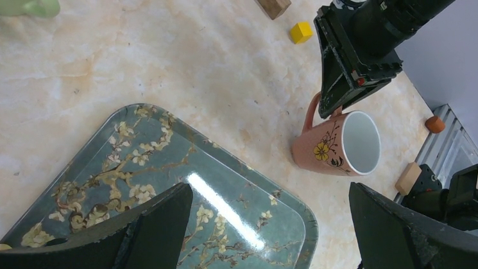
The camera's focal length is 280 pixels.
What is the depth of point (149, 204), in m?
0.109
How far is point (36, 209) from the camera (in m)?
0.256
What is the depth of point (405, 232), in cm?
8.8
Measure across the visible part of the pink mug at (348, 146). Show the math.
Actual size ≈ 11.3 cm
Edges: (303, 127), (378, 159)
Apparent size = √((378 - 303)² + (159 - 127)²) = 82 px
